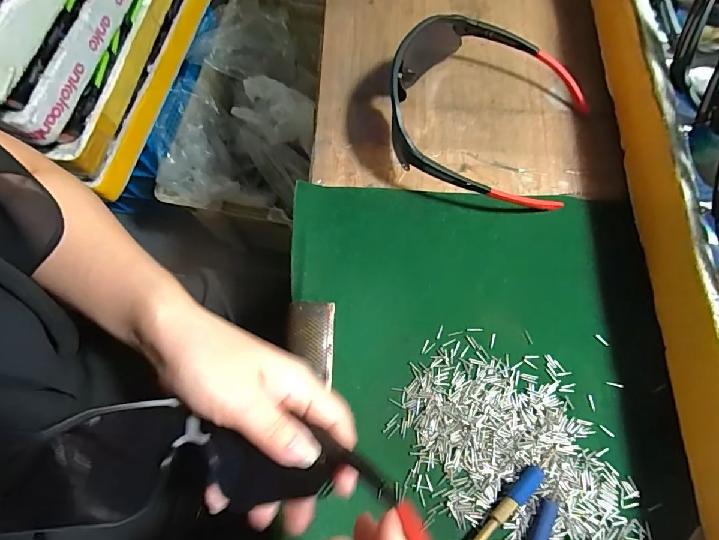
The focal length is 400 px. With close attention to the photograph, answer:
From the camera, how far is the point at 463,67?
1.324 feet

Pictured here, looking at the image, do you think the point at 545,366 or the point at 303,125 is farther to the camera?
the point at 303,125

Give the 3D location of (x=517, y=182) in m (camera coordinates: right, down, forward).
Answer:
(0.141, -0.077, 0.358)

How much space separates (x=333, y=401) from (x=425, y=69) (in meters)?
0.33

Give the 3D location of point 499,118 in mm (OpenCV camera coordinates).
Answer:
(132, -140, 382)

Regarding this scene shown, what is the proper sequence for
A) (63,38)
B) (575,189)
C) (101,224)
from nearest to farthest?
(101,224) → (575,189) → (63,38)

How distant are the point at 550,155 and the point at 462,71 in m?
0.12

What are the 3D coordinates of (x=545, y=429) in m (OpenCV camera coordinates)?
(0.135, 0.115, 0.279)

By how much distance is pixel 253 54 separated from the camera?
981 mm

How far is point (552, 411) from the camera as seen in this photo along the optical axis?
0.28m

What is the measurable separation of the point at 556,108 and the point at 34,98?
2.188 ft

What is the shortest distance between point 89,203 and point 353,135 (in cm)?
21.5

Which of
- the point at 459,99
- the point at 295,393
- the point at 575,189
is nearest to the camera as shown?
the point at 295,393

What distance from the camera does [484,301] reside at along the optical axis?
317mm

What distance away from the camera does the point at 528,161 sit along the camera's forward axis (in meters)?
0.36

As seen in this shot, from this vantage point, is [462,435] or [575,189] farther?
[575,189]

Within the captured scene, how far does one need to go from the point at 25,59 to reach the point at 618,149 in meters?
0.68

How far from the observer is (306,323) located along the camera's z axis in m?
0.31

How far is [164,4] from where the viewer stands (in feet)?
2.65

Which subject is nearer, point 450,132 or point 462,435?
point 462,435

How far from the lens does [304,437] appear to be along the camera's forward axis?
0.22 metres

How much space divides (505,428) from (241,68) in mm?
940

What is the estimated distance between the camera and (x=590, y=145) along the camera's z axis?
14.35 inches
